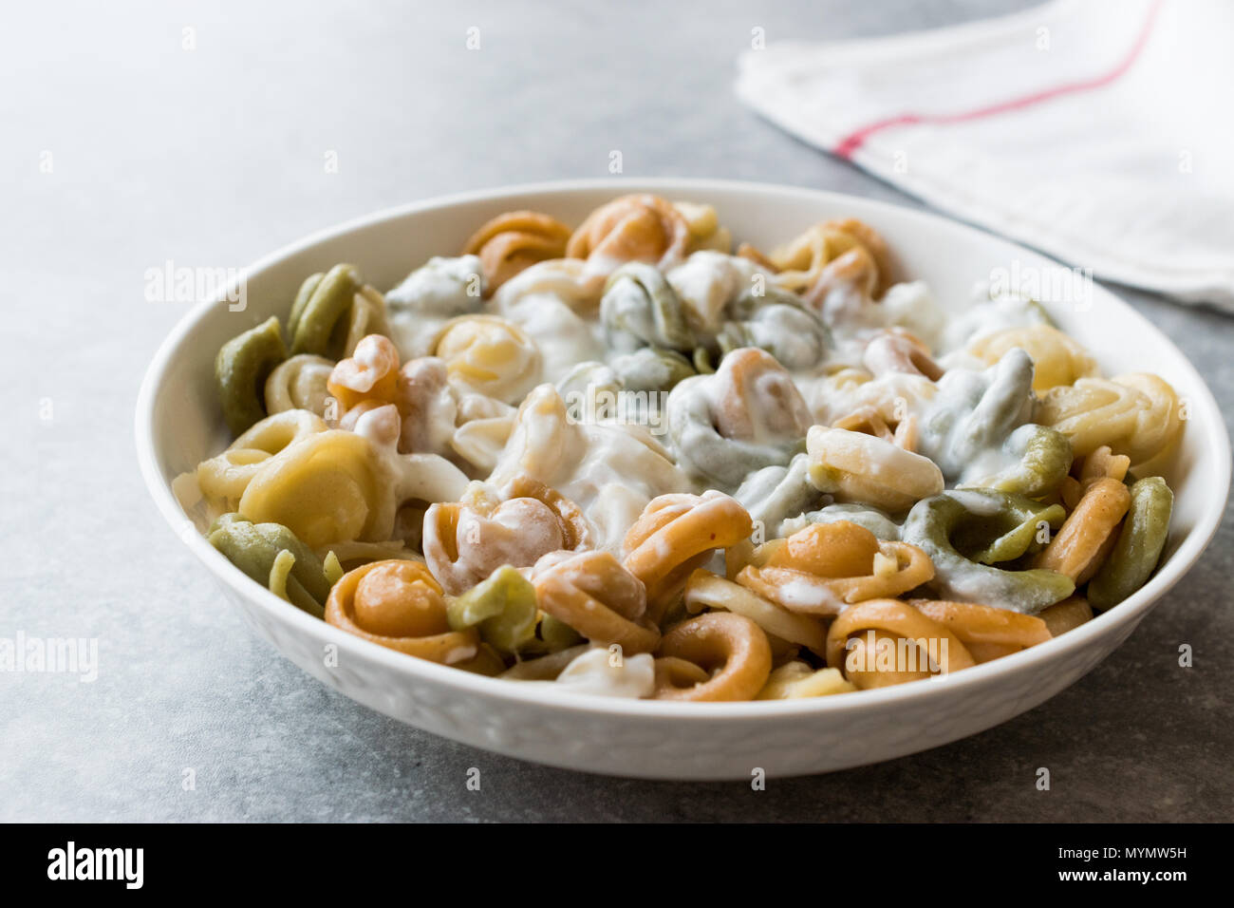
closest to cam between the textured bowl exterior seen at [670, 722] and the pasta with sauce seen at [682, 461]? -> The textured bowl exterior is closest.
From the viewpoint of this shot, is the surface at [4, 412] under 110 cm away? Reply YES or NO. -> YES
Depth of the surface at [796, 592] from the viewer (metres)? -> Its depth is about 0.35 m.
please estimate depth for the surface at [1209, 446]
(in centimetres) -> Around 39 cm.
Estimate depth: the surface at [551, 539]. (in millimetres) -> Its depth is about 366 mm.
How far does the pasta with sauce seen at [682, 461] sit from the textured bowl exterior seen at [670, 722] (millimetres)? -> 90 mm
